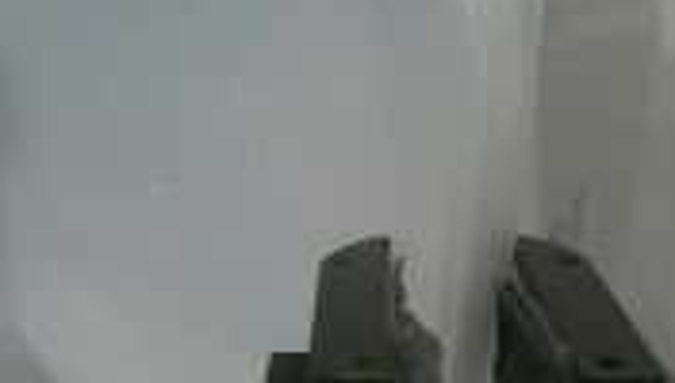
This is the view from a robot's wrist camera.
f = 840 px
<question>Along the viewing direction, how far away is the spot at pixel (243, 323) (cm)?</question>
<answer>15.1 cm</answer>
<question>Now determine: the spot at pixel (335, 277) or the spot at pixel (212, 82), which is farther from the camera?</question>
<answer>the spot at pixel (212, 82)</answer>
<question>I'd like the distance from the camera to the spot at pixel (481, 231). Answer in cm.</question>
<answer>9.6 cm</answer>
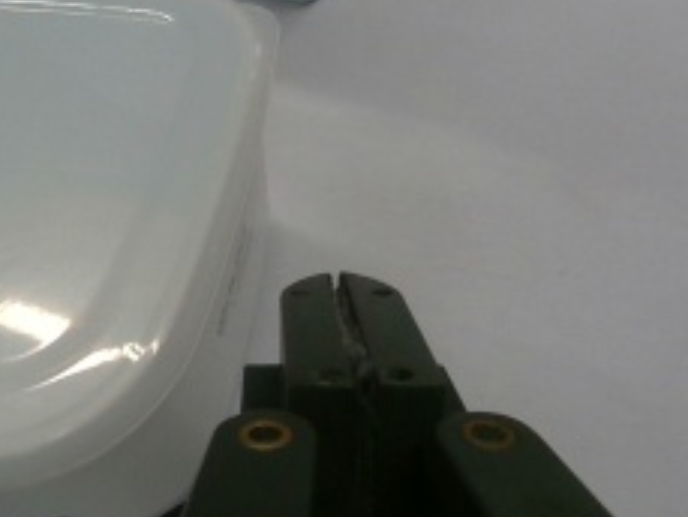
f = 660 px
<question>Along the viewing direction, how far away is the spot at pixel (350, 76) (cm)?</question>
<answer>22.8 cm</answer>
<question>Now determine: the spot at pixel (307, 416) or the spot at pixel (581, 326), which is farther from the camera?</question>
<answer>the spot at pixel (581, 326)</answer>
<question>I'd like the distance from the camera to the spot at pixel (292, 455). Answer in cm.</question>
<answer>6.7 cm</answer>
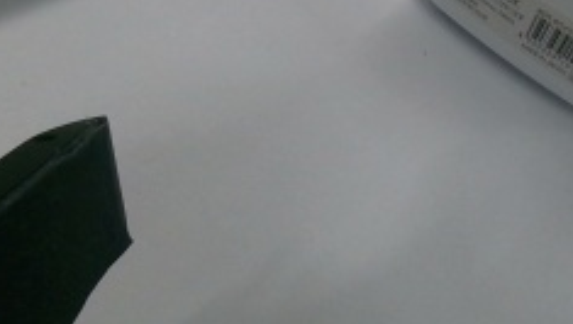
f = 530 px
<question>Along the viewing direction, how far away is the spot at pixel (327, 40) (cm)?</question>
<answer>18.9 cm</answer>
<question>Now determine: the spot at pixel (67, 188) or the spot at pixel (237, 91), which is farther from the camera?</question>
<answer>the spot at pixel (237, 91)</answer>
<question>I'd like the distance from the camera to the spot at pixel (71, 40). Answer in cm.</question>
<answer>18.6 cm</answer>
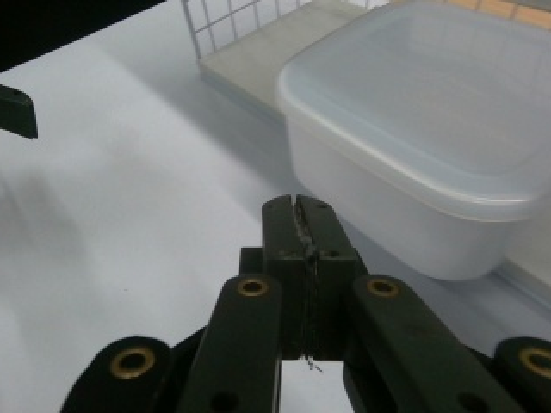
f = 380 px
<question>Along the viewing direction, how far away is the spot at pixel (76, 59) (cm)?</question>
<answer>37.8 cm</answer>
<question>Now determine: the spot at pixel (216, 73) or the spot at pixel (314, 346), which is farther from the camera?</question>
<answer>the spot at pixel (216, 73)</answer>
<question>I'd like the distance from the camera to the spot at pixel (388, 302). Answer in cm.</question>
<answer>6.7 cm</answer>
